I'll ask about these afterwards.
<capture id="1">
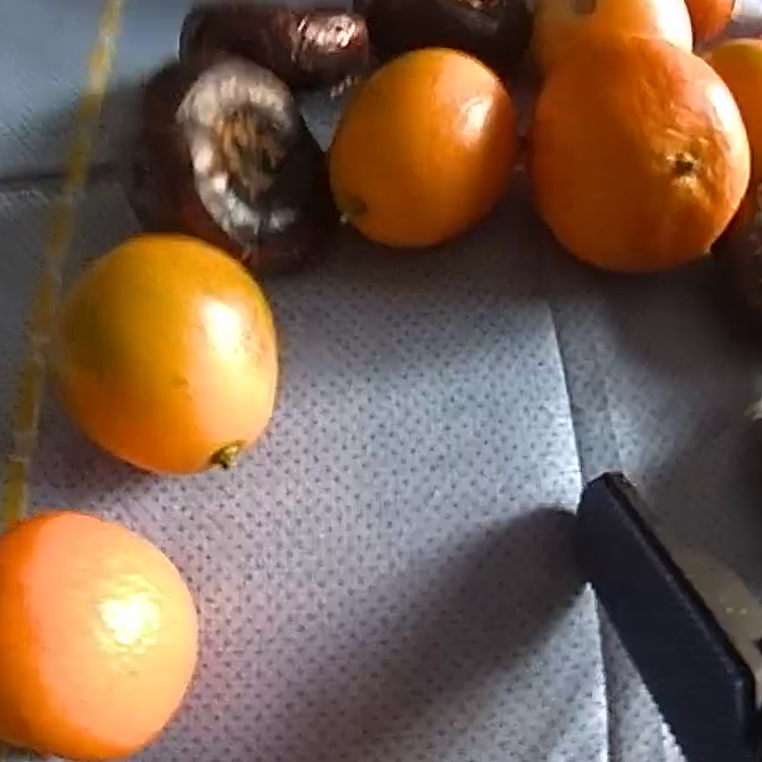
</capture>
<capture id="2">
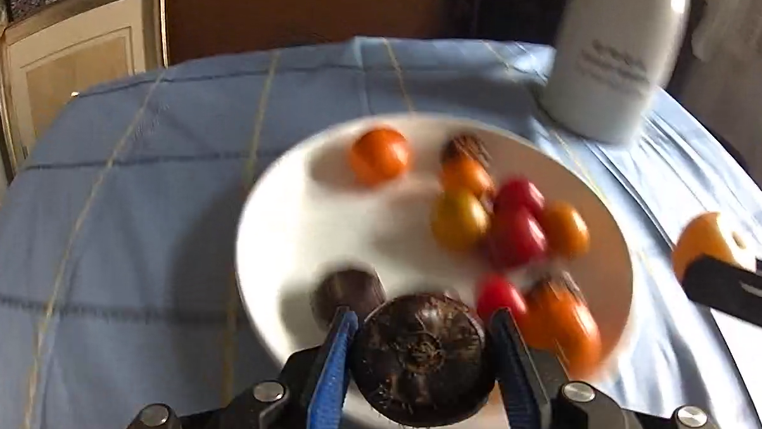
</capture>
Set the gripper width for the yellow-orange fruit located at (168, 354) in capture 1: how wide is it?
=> 3.4 centimetres
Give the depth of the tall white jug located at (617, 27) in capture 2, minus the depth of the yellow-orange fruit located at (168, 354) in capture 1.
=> 22.8 centimetres
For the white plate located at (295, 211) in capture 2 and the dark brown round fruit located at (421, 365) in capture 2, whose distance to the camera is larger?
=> The white plate
